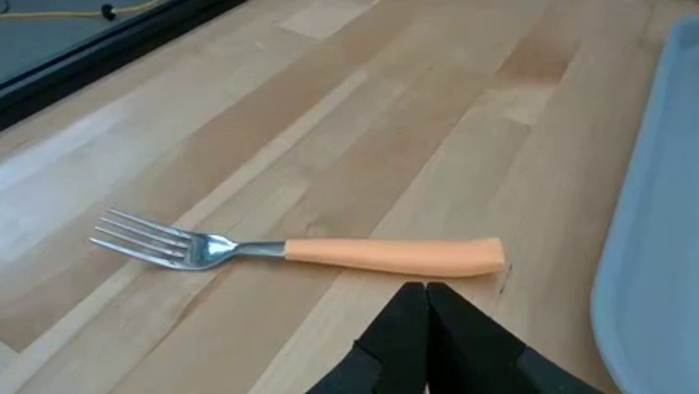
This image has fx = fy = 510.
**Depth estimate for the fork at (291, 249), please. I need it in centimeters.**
approx. 24.7 cm

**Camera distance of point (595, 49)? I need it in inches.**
approx. 17.3 in

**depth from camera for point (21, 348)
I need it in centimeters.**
approx. 20.8 cm

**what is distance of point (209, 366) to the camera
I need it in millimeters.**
approx. 207 mm

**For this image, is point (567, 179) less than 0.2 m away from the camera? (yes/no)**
no

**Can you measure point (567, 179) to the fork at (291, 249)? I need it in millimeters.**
approx. 181 mm

